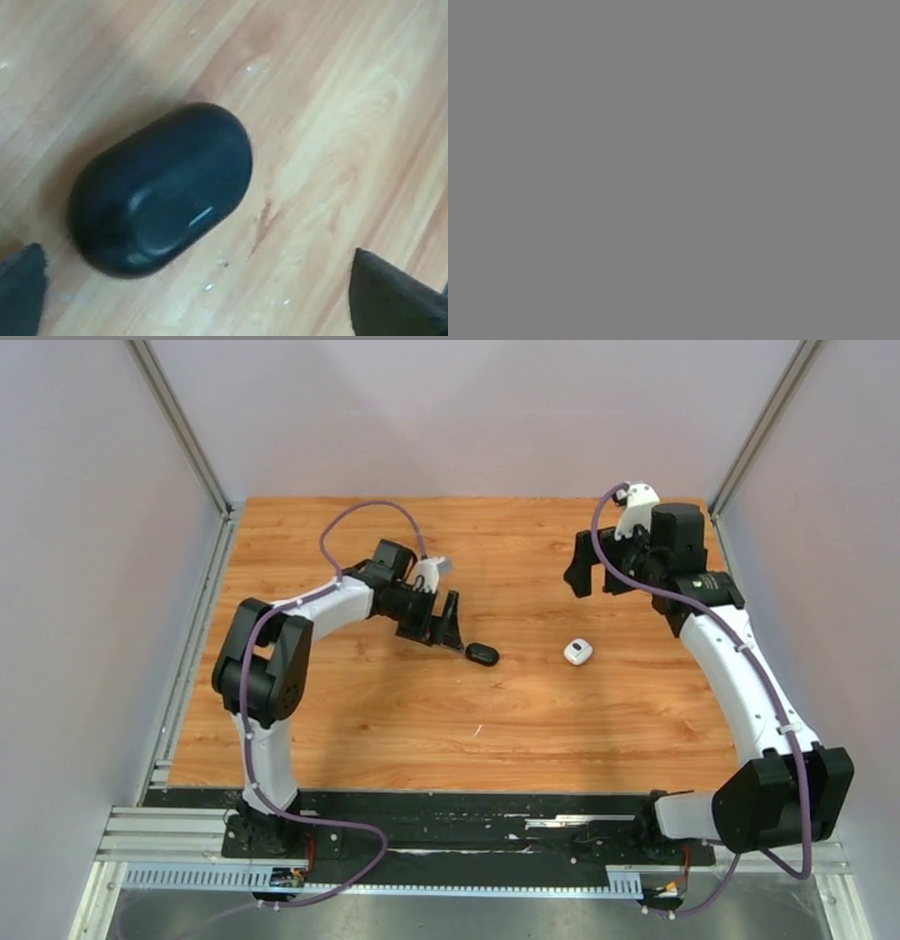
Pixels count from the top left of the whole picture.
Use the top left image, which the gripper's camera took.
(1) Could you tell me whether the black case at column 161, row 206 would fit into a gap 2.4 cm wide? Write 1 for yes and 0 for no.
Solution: 0
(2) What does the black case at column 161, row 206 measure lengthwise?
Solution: 6.3 cm.
